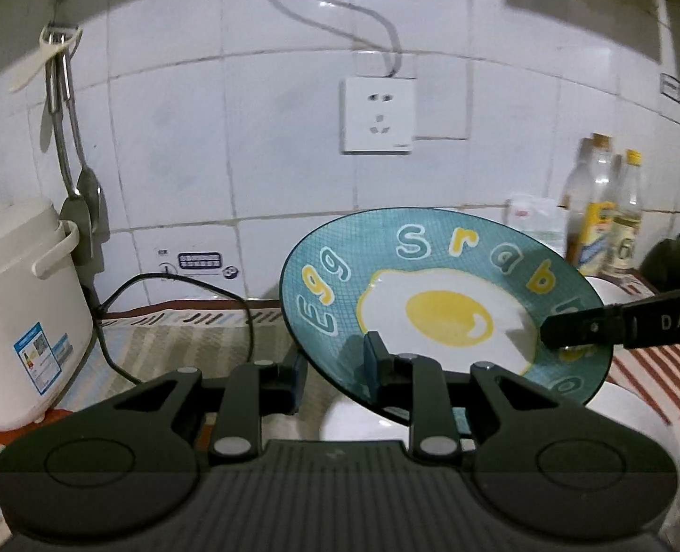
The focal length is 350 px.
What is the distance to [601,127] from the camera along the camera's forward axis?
41.2cm

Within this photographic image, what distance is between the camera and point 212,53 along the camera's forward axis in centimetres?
32.2

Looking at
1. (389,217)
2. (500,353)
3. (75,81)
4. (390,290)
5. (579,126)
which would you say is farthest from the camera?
(579,126)

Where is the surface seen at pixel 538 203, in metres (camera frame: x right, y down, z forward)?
(0.300, -0.106, 0.462)

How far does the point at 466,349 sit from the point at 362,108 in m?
0.31

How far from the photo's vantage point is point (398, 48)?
345 mm

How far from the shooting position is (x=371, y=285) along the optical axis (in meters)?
0.22

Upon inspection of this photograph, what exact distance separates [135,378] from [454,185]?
46.2 cm

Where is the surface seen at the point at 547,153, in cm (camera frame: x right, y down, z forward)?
(30.7, -17.7, 42.9)

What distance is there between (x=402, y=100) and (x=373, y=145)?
2.63 inches

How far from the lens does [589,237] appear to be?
43.1cm

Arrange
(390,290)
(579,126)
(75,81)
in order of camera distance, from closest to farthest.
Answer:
(390,290) < (75,81) < (579,126)

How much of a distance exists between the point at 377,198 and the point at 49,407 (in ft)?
1.59

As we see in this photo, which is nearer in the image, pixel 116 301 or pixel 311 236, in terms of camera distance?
pixel 311 236

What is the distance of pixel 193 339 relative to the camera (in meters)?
0.41

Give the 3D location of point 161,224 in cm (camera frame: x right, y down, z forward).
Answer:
(-23.4, -6.6, 41.5)

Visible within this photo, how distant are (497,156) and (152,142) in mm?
447

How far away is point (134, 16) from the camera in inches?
10.89

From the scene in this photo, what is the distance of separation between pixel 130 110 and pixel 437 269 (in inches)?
15.30

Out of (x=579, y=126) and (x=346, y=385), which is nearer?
(x=346, y=385)

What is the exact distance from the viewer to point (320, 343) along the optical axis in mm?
161

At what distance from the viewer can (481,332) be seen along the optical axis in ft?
0.62
